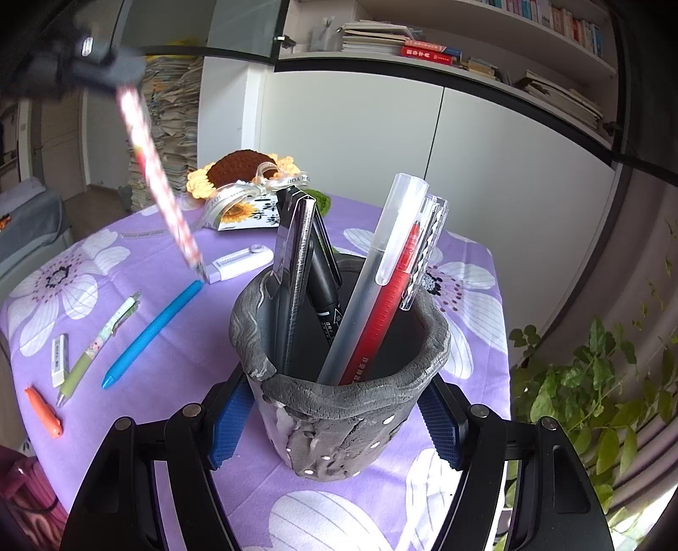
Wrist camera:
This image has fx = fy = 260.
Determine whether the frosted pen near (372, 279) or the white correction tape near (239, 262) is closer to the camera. That would be the frosted pen.
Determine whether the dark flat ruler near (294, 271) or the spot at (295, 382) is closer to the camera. That would be the spot at (295, 382).
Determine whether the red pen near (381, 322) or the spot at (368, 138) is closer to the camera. That would be the red pen near (381, 322).
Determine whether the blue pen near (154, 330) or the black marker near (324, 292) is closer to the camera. That would be the black marker.
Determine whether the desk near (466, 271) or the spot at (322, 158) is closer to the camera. That would be the desk near (466, 271).
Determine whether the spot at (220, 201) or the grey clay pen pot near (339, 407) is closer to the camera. That would be the grey clay pen pot near (339, 407).
